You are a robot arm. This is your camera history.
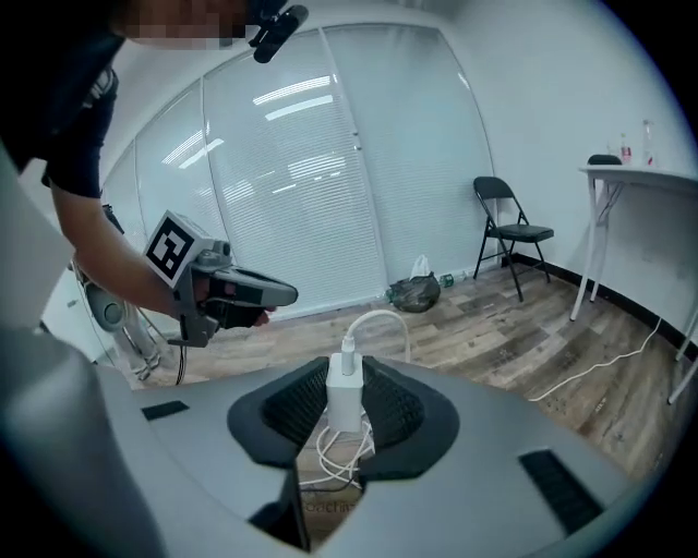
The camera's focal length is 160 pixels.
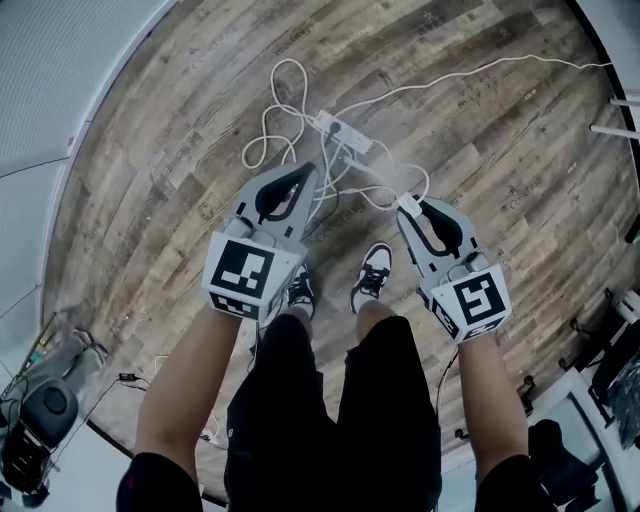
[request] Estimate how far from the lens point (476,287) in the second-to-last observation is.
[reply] Looks like 1.095 m.
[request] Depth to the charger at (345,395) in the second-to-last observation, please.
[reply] I'd estimate 0.091 m.
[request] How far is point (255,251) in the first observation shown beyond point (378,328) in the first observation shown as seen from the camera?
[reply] About 0.194 m.
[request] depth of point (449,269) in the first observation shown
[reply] It's roughly 1.277 m from the lens.
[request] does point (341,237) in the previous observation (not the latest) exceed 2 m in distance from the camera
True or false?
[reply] False
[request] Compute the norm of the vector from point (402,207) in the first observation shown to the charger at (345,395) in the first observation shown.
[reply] roughly 1.237 m
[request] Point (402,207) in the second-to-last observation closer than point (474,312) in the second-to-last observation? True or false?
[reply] False
